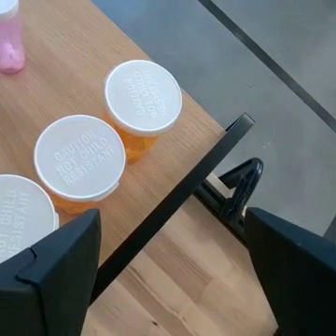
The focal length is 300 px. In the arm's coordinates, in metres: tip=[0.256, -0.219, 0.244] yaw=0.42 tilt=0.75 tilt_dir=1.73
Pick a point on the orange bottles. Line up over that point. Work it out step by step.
Orange bottles: at (82, 168)
Where the gripper would land: (138, 243)
Offset right in the picture: about -0.035 m
Offset up in the picture: about 0.031 m
Picture right, in the arm's axes = (cos(yaw), sin(yaw)) = (cos(0.42), sin(0.42)) = (0.913, 0.408)
Picture up, in the arm's axes = (-sin(yaw), cos(yaw)) = (-0.408, 0.913)
Move = offset right * picture right + offset up * picture up = -0.035 * (0.913, 0.408) + 0.031 * (-0.408, 0.913) = (-0.045, 0.014) m
Goal = tip + move = (0.256, -0.219) + (-0.045, 0.014) = (0.211, -0.205) m
Distance to move = sqrt((-0.045)^2 + 0.014^2) = 0.047 m
Already lined up (within 0.02 m)? 0.047 >= 0.02, so no
